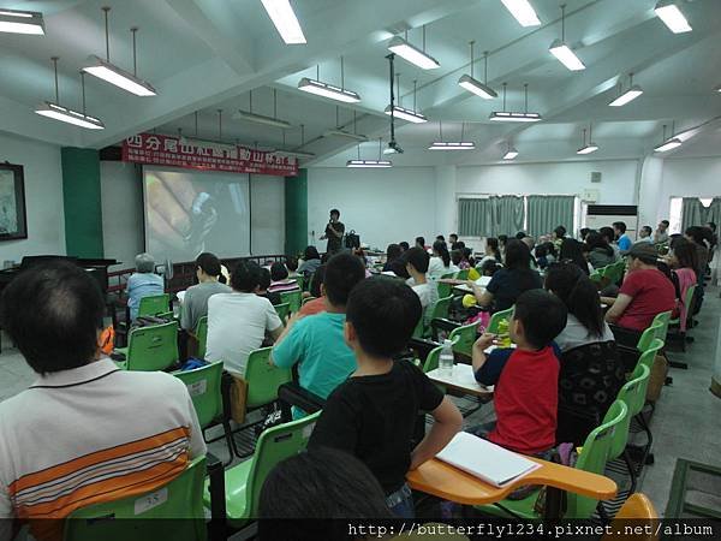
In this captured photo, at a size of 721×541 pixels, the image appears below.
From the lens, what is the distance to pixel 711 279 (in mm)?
11109

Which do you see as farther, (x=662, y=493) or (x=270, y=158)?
(x=270, y=158)

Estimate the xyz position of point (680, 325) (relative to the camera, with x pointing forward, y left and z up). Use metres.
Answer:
(5.48, -3.65, -0.62)

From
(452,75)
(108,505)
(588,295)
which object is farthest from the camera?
(452,75)

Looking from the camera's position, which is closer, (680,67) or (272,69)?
(272,69)

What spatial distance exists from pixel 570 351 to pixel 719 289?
1033 cm

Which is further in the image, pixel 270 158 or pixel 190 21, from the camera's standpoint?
pixel 270 158

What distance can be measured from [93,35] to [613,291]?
6.52 meters

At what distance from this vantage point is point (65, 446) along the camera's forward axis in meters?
1.13

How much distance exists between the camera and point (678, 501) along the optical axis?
94.0 inches

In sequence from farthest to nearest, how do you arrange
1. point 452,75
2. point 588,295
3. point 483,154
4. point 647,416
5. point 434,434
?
1. point 483,154
2. point 452,75
3. point 647,416
4. point 588,295
5. point 434,434

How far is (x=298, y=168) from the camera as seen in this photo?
12039mm

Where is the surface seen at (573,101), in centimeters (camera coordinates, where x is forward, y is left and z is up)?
(840, -373, 295)

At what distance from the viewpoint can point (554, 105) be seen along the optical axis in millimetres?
8812

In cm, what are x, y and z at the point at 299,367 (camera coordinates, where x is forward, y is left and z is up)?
(209, 26, -42)

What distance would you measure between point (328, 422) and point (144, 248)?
906 cm

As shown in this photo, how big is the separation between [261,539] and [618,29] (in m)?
6.94

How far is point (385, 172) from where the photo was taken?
45.6 feet

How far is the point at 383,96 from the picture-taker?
325 inches

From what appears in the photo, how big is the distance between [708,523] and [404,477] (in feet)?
6.06

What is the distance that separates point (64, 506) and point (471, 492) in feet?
3.53

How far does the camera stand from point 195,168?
959 centimetres

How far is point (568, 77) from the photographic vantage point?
837 cm
